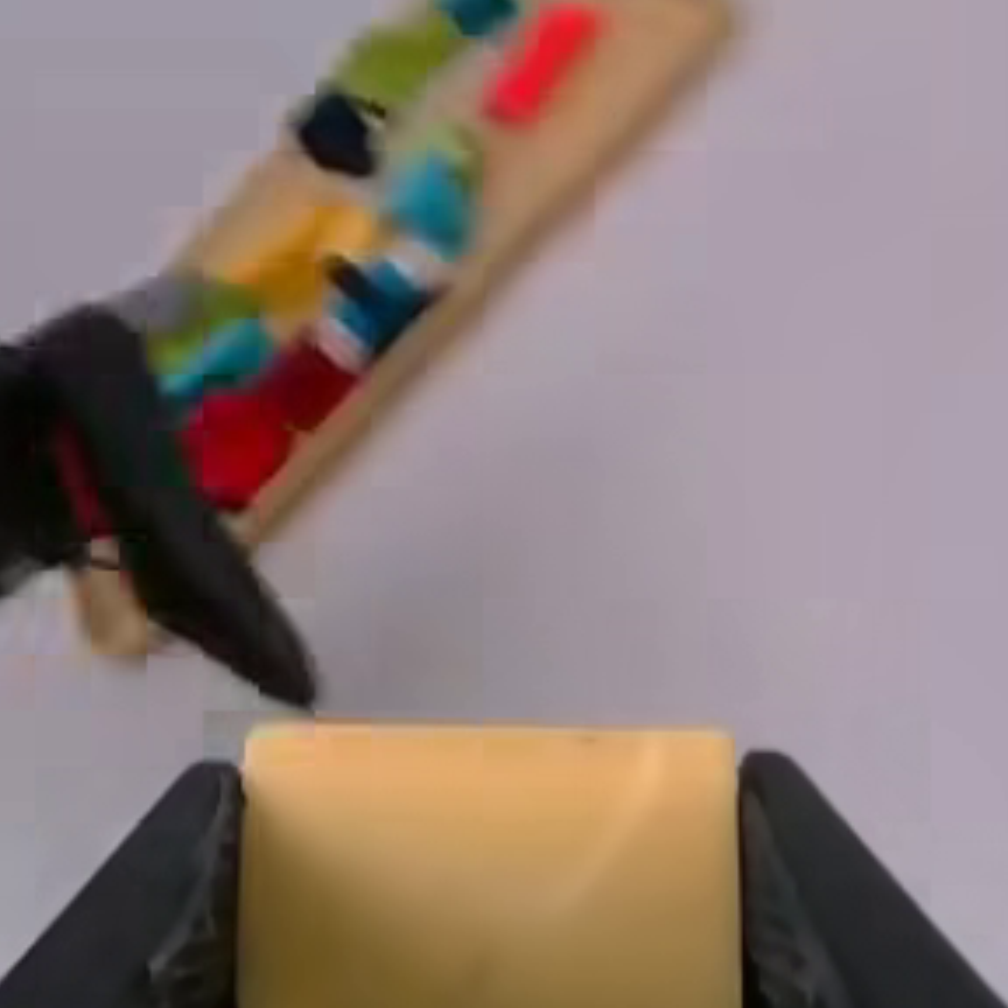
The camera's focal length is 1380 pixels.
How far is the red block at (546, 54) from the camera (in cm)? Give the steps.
Physical span ~ 6.7 cm
Edges: (498, 120), (583, 4)
Span in the image = sqrt((583 - 498)**2 + (120 - 4)**2) = 144 px
Distance from the camera = focal length * physical span / span in the image = 1380 * 6.7 / 144 = 64.2 cm
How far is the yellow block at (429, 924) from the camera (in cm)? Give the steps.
Physical span ~ 3.0 cm
Edges: (243, 921), (737, 930)
Span in the image = sqrt((737 - 243)**2 + (930 - 921)**2) = 494 px
Distance from the camera = focal length * physical span / span in the image = 1380 * 3.0 / 494 = 8.4 cm
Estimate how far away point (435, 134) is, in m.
0.649
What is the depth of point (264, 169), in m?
0.797
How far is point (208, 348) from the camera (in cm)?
61.4
